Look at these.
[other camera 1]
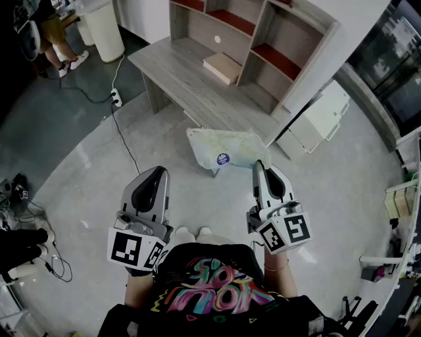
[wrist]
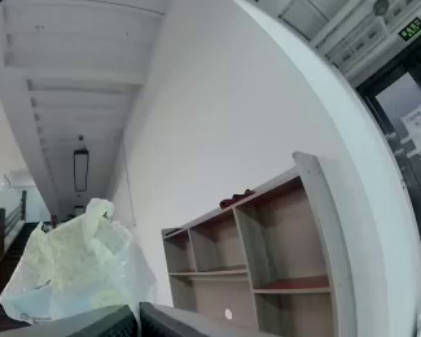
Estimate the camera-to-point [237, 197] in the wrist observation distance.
The camera sees point [237, 197] in the wrist observation at a depth of 746 mm.

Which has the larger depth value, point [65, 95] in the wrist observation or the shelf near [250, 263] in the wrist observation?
Between point [65, 95] in the wrist observation and the shelf near [250, 263] in the wrist observation, the greater distance from the camera belongs to point [65, 95] in the wrist observation.

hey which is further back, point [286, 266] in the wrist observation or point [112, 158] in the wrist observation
From the camera's viewpoint, the farther of point [286, 266] in the wrist observation and point [112, 158] in the wrist observation is point [112, 158] in the wrist observation.

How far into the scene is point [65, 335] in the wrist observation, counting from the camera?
The estimated depth of point [65, 335] in the wrist observation from the camera is 43 mm.

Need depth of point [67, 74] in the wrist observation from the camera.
Point [67, 74] in the wrist observation sits 1385 mm from the camera.

